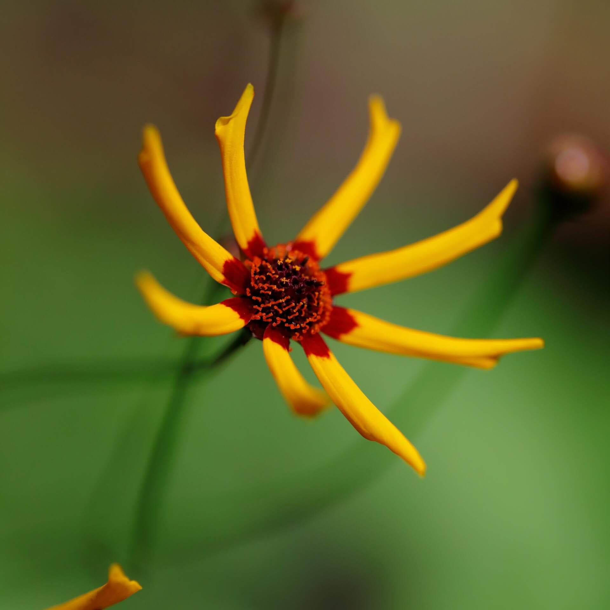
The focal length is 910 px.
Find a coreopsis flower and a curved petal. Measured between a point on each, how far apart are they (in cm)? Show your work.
Coreopsis flower: at (307, 286), depth ~ 6.7 cm
Curved petal: at (421, 340), depth ~ 6.7 cm
Offset across the image ~ 0.9 cm
Depth offset = 6.7 - 6.7 = 0.0 cm
Total distance = sqrt(offset across the image**2 + depth offset**2) = sqrt(0.9**2 + 0.0**2) = 0.9 cm
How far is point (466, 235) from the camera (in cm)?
6.9
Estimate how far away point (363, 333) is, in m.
0.07
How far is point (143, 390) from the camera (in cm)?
8.7
